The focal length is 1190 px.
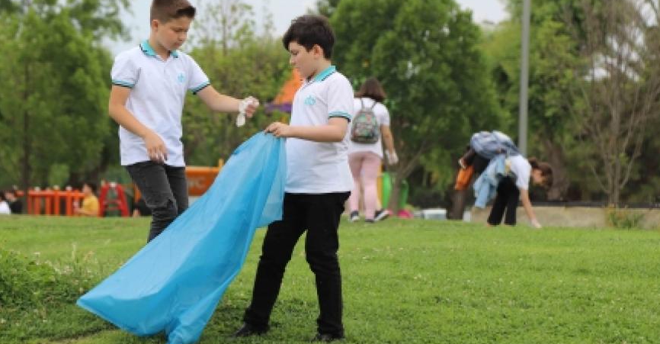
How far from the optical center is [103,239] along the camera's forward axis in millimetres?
15503

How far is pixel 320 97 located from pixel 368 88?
28.5ft

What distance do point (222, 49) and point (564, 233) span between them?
2426cm

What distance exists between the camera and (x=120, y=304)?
725 centimetres

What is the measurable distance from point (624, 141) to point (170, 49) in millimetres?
26411

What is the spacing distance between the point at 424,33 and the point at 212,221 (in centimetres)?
3343

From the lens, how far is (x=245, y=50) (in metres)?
36.4

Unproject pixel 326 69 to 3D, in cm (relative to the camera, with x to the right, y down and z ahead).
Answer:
(-2, -64, 740)

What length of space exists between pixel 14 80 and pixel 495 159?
21658mm

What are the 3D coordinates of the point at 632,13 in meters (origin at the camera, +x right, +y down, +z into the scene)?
(7.72, -4.04, 30.41)

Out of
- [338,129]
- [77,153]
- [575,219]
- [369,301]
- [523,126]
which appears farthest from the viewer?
[77,153]

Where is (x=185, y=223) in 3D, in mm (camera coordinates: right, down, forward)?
(-908, 326, 7465)

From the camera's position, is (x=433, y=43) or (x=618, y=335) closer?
(x=618, y=335)

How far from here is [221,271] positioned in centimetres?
726

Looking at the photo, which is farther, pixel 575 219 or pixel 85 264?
pixel 575 219

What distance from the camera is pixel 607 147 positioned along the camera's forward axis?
3395 centimetres

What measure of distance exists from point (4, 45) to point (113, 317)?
29.4 m

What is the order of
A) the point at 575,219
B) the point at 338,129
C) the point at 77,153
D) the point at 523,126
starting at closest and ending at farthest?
1. the point at 338,129
2. the point at 575,219
3. the point at 523,126
4. the point at 77,153

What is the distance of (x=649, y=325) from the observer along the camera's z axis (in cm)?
780

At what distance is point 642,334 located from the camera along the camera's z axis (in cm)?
756

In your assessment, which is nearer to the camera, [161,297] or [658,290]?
[161,297]

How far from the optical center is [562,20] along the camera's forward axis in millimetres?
46958

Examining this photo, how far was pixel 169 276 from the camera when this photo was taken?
7.18 m
